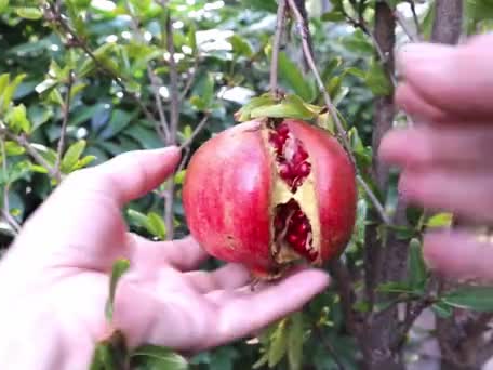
How much distance separates the camera from the green leaf at (285,109)? Give it in millimeters. Digits only.

589

How far from the camera would you say the ripe pomegranate at (271,195) is? Give it in millimeters. Digits only.

614

Camera-to-pixel (58,249) range? Give it in millimeters. Digits only.

681

quick q: pixel (20,274) farther from cam than pixel (490,145)? Return a boolean.

True

What distance separates pixel (307,201) from the camera? Give it in millimeters. Digits only.

622

